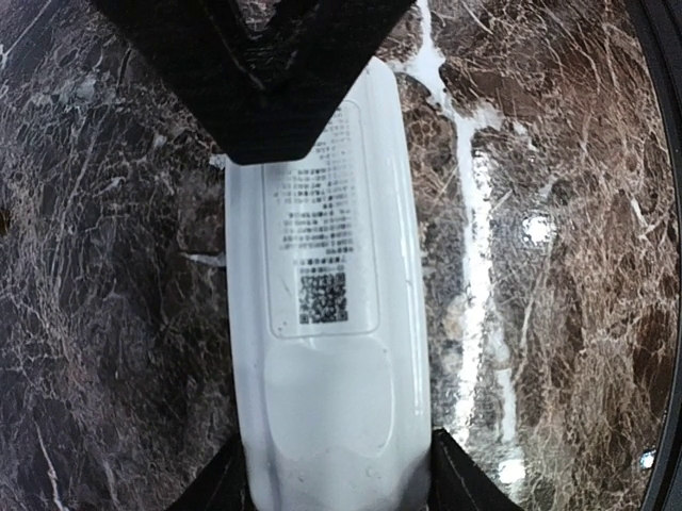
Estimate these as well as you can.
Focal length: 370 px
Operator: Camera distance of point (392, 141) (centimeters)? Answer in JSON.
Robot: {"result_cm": 8.8}
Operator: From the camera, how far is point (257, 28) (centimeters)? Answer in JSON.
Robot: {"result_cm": 11.4}
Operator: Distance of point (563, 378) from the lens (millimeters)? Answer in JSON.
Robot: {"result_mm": 96}
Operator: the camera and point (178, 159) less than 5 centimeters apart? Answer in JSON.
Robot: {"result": false}
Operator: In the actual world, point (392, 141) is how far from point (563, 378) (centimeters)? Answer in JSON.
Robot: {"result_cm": 9.0}
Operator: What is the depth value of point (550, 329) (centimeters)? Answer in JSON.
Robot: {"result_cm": 9.8}
